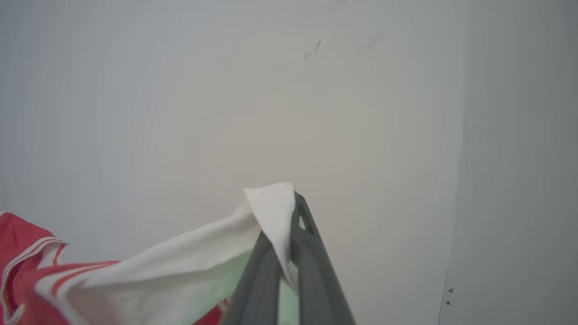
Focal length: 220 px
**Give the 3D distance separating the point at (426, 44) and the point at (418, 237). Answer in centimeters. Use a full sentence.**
The real-world distance between the point at (426, 44) and the point at (418, 237) is approximately 32.7 cm.

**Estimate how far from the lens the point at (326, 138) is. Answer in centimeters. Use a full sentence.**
The camera is separated from the point at (326, 138) by 39.5 cm.

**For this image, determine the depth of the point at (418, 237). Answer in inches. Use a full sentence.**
Along the camera's viewing axis, the point at (418, 237) is 15.4 in out.

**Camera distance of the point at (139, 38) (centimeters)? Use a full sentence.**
Relative to the camera, the point at (139, 38) sits at a depth of 42.3 cm.

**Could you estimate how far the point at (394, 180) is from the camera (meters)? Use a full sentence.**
The point at (394, 180) has a depth from the camera of 0.386 m.

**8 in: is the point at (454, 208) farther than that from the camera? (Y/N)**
Y.

